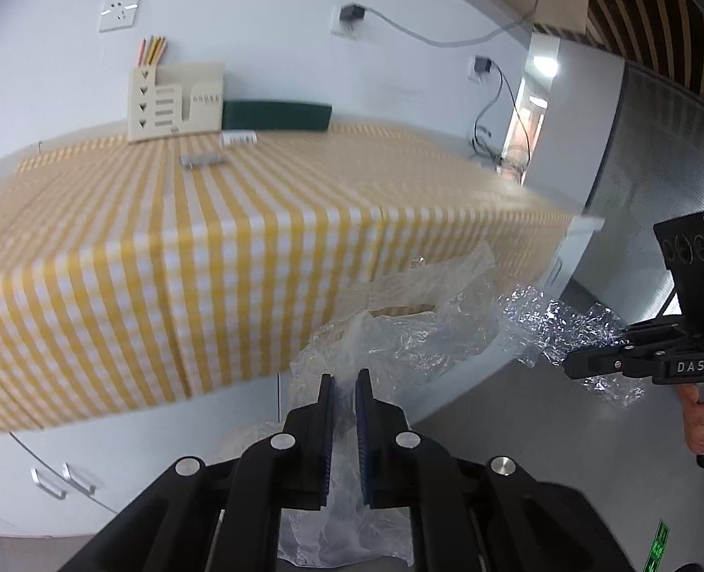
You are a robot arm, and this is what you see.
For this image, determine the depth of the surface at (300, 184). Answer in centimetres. Somewhere near 29.1 cm.
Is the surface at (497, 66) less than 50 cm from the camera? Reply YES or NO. NO.
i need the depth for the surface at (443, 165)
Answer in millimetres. The depth is 599 mm.
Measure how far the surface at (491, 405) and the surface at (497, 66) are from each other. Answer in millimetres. The distance is about 1352 mm.
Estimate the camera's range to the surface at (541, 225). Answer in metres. Its depth is about 0.496 m.
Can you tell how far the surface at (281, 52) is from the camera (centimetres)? Estimated at 59.8 cm.
